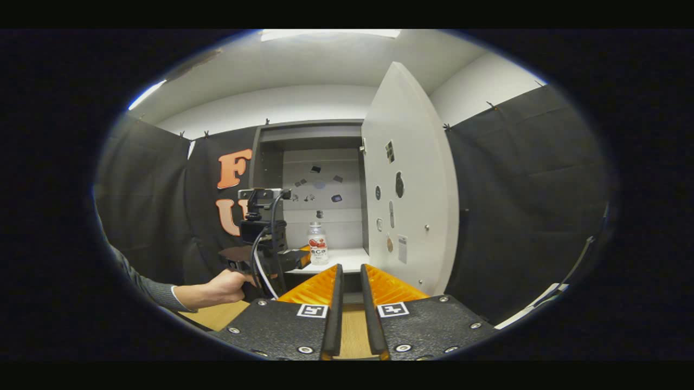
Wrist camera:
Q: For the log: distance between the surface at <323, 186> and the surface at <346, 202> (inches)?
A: About 6.0 inches
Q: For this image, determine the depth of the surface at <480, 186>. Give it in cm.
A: About 92.0 centimetres
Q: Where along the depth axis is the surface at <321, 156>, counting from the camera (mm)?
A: About 868 millimetres
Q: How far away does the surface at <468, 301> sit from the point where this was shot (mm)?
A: About 840 millimetres
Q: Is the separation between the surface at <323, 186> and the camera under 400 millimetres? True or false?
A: False
